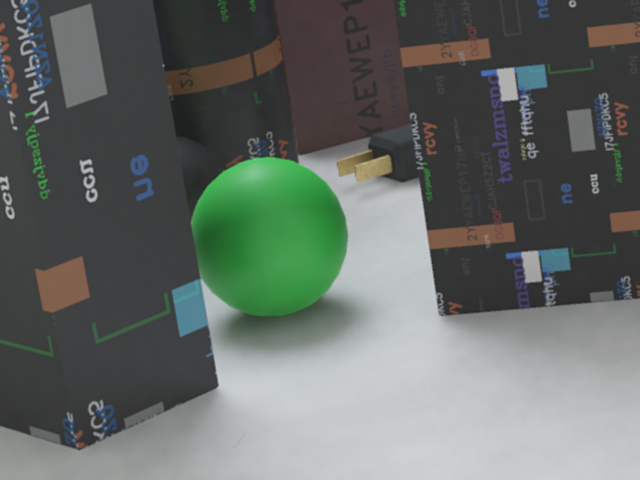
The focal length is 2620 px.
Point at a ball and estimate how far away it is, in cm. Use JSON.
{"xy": [269, 237], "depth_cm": 83.4}
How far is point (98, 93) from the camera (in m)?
0.761
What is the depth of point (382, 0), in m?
1.048
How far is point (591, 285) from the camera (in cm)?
82.8
